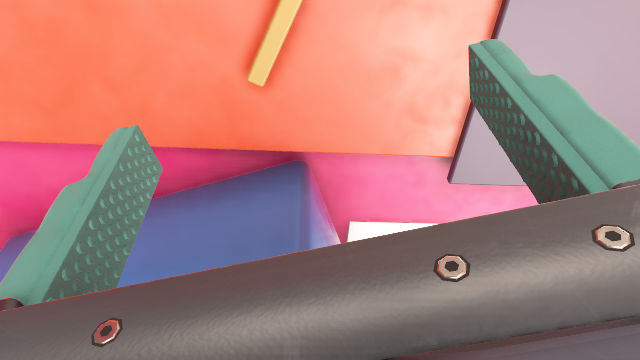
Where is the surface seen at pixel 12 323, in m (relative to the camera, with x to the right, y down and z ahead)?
(-0.049, 0.023, 0.071)

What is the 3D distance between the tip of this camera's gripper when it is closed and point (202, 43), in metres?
0.158

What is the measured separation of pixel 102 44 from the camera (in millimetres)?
277

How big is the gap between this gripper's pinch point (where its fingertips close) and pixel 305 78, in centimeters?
15.2

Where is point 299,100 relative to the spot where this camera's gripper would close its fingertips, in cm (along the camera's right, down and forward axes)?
(-0.9, -3.2, 15.5)

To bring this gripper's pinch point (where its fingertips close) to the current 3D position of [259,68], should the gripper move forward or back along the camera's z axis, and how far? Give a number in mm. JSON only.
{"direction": "forward", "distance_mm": 129}

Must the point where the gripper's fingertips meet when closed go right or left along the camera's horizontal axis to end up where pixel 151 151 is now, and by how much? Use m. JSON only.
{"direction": "left", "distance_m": 0.054}

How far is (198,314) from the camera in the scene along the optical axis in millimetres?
64

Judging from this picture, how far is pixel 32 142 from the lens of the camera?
0.320 metres

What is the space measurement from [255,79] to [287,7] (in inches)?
1.97

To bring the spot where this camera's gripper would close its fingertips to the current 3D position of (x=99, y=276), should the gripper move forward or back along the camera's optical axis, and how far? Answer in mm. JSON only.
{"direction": "back", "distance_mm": 37}

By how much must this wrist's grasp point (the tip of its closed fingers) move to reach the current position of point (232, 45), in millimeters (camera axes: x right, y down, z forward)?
(-50, -62, 130)

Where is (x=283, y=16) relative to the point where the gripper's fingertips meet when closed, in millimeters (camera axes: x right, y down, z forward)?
(-16, -73, 110)

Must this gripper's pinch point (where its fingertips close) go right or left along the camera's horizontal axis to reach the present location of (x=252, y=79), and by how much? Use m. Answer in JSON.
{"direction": "left", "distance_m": 0.038}

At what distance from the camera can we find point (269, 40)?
269mm

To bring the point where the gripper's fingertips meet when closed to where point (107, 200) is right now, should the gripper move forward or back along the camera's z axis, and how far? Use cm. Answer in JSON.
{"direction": "back", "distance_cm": 2.8}

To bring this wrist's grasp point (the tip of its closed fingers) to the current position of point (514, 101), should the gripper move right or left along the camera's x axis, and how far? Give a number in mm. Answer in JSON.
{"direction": "right", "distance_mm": 54}

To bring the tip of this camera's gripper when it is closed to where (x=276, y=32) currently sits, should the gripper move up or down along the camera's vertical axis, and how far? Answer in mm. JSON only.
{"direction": "up", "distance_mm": 65}
